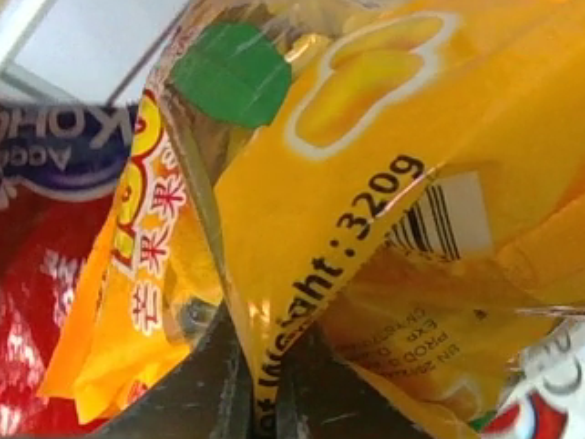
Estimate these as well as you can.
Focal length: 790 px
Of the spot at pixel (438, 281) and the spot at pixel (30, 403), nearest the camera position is the spot at pixel (438, 281).
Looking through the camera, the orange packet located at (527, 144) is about 0.106 m away.
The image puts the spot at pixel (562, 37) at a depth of 0.104 m.
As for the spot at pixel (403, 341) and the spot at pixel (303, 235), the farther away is the spot at pixel (403, 341).
